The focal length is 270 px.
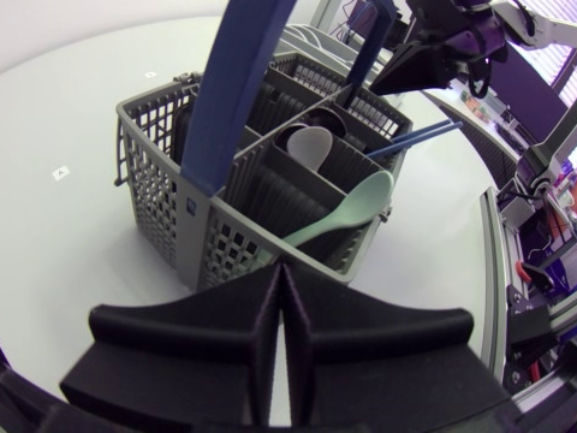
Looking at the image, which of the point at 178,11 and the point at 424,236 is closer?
the point at 424,236

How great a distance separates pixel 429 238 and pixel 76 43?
0.736 meters

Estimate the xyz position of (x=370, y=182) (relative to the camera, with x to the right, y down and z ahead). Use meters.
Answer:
(0.042, -0.017, 0.135)

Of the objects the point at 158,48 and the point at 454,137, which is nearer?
the point at 158,48

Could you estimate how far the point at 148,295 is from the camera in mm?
181

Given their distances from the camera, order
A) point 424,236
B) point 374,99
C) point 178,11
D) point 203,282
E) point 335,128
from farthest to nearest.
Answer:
1. point 178,11
2. point 424,236
3. point 374,99
4. point 335,128
5. point 203,282

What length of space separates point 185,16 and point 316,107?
70.8 cm

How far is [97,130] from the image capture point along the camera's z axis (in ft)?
0.822

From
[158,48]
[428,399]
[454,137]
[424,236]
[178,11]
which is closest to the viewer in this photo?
[428,399]

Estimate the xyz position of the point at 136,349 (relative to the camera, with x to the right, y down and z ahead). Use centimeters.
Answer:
(-2.6, 2.4, 3.8)

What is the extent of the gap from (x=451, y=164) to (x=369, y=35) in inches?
17.31

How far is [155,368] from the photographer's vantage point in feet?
0.120

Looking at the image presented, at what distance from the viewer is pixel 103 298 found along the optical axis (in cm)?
16.4

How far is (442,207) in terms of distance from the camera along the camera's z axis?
39.9 cm

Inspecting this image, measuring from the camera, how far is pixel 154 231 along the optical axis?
0.598 feet

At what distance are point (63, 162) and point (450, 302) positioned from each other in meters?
0.468

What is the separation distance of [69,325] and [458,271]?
434 mm

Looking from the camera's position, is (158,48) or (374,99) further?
(158,48)

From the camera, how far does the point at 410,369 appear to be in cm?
3.8

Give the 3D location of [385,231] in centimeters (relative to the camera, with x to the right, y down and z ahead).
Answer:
(11.6, 1.9, 31.3)

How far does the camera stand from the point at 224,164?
0.326ft

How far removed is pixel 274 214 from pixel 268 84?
5.57 inches

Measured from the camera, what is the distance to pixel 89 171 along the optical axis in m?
0.218
